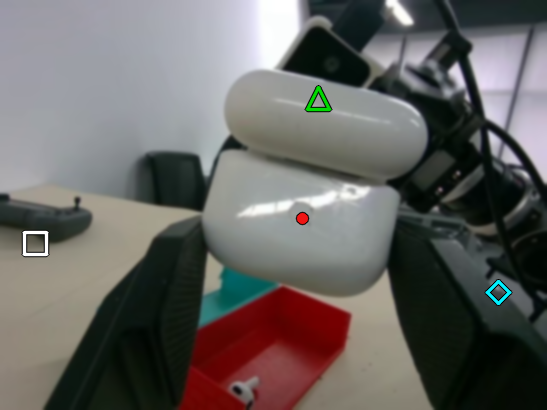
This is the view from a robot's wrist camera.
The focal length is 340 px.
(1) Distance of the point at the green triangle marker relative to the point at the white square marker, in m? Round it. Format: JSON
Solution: {"value_m": 0.59}
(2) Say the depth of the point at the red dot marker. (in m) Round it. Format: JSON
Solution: {"value_m": 0.09}
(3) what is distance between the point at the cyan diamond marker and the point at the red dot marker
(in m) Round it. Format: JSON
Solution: {"value_m": 0.04}
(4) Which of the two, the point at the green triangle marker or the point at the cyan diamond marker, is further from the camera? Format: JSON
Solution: {"value": "point at the green triangle marker"}
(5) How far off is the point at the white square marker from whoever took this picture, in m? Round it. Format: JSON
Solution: {"value_m": 0.53}
